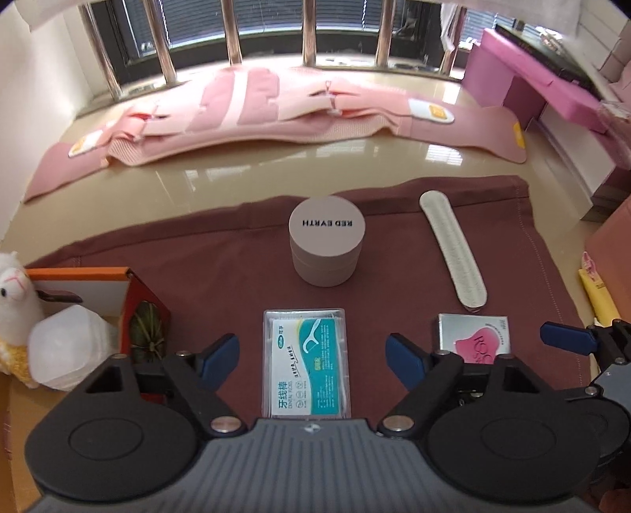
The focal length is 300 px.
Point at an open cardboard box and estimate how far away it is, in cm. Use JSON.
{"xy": [79, 272], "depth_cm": 16.3}
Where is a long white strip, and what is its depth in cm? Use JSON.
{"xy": [454, 261], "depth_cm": 24.1}
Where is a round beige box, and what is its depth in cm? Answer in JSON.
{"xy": [326, 241], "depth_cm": 20.3}
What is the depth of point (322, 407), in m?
0.172
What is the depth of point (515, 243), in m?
0.257
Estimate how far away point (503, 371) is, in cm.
7.6
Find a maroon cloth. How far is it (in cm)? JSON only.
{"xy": [221, 276], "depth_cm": 23.7}
